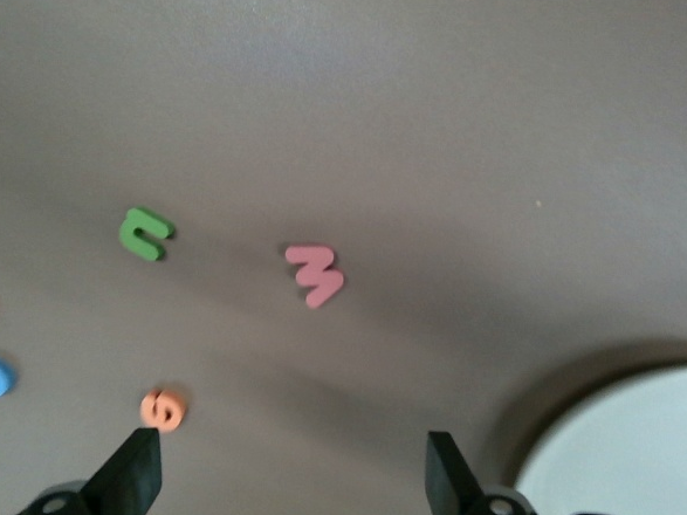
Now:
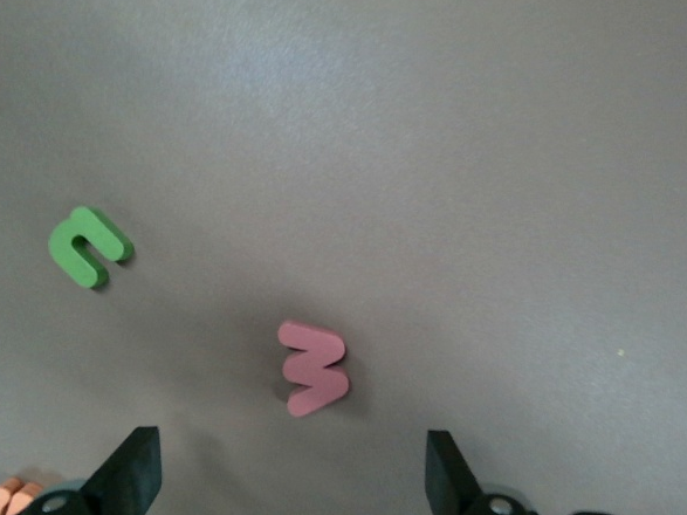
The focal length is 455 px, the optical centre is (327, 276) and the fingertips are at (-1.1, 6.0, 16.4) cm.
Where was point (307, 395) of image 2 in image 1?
[316, 292]
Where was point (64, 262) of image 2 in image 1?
[134, 248]
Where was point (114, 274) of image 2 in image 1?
[167, 246]
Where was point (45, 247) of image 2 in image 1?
[117, 242]
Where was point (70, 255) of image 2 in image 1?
[136, 242]
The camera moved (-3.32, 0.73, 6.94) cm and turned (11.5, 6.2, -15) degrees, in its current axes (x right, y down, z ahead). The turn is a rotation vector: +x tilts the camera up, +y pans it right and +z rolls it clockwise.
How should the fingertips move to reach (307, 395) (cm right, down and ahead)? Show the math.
Match in image 1: (316, 292)
Lens distortion: small
Without the rotation = (316, 292) rotated by (-11.5, -6.2, 15) degrees = (250, 375)
Disparity in x = 250 - 307 = -57 px
Pixels from centre = 250 - 327 = -77 px
Depth = (focal length · move right - pixels from centre · move ahead) / disparity = (455 · (-3.32) - (-77) · 6.94) / (-57) = (-1510.6 - (-534.38)) / (-57) = -976.22 / (-57) = 17.1 cm
Right of the camera = (x - centre x) · depth / focal length = (307 - 327) · 17.1 / 455 = -0.8 cm
Down from the camera = (y - centre y) · depth / focal length = (395 - 276) · 17.1 / 455 = 4.5 cm
Offset = (right, down, depth) - fingertips = (-0.8, 4.5, 17.1) - (-1.1, 6.0, 16.4) = (0.3, -1.5, 0.7) cm
Between the fingers? maybe
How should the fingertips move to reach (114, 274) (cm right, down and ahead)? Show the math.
Match in image 1: (167, 246)
Lens distortion: small
Without the rotation = (167, 246) rotated by (-11.5, -6.2, 15) degrees = (112, 288)
Disparity in y = 288 - 274 = 14 px
Pixels from centre = 288 - 276 = 12 px
Depth = (focal length · move down - pixels from centre · move ahead) / disparity = (455 · 0.73 - 12 · 6.94) / 14 = (332.15 - 83.28) / 14 = 248.87 / 14 = 17.8 cm
Right of the camera = (x - centre x) · depth / focal length = (114 - 327) · 17.8 / 455 = -8.3 cm
Down from the camera = (y - centre y) · depth / focal length = (274 - 276) · 17.8 / 455 = -0.1 cm
Offset = (right, down, depth) - fingertips = (-8.3, -0.1, 17.8) - (-1.1, 6.0, 16.4) = (-7.2, -6.1, 1.4) cm
Between the fingers? no
